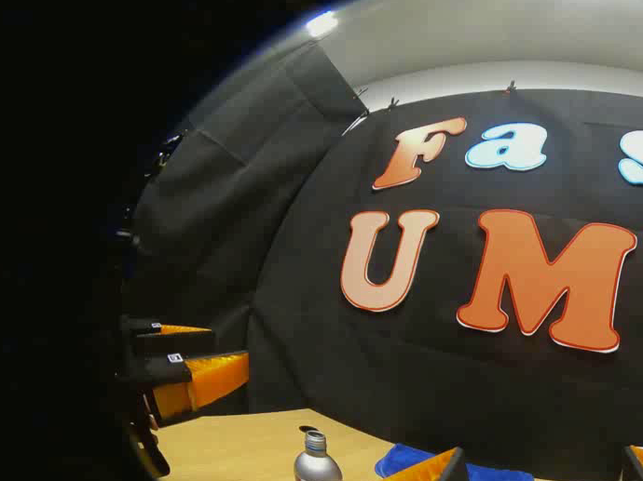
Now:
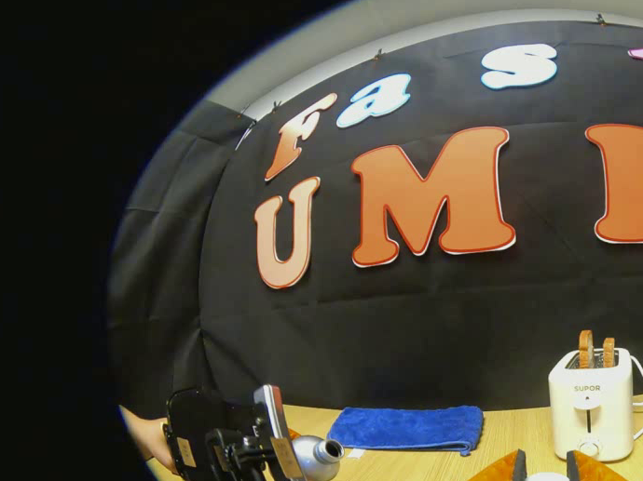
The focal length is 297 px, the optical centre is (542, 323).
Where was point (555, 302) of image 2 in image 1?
[631, 404]
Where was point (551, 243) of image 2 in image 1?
[642, 353]
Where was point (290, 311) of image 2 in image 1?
[364, 334]
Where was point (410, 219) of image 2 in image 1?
[527, 297]
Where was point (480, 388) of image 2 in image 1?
[536, 460]
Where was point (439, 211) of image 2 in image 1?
[557, 300]
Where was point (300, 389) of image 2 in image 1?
[344, 408]
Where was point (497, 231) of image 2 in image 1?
[604, 335]
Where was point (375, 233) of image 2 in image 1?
[488, 299]
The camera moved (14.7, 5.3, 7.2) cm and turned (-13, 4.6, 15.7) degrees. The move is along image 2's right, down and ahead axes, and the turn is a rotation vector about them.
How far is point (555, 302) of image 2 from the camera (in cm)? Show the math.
Match in image 1: (631, 404)
Lens distortion: too large to triangulate
Depth ≈ 58.1 cm
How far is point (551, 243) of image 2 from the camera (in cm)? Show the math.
Match in image 1: (642, 353)
Lens distortion: too large to triangulate
Depth ≈ 55.2 cm
